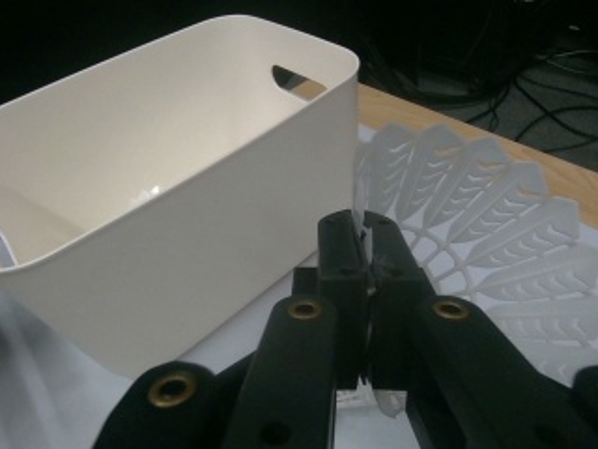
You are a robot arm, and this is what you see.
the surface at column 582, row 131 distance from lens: 54.1 inches
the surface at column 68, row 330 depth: 8.9 inches
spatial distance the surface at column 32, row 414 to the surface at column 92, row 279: 6.3 inches
